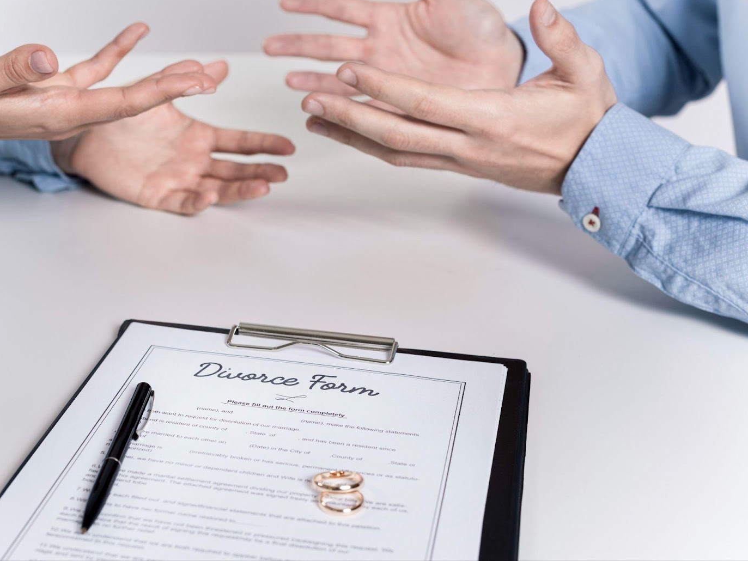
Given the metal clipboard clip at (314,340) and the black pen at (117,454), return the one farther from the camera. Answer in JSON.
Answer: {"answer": "metal clipboard clip"}
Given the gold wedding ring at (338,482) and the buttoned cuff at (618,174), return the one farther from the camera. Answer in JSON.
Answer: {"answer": "buttoned cuff"}
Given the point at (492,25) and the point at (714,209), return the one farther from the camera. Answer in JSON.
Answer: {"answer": "point at (492,25)"}
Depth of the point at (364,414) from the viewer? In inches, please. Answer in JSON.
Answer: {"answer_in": 24.4}
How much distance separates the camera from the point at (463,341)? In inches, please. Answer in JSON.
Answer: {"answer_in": 27.6}
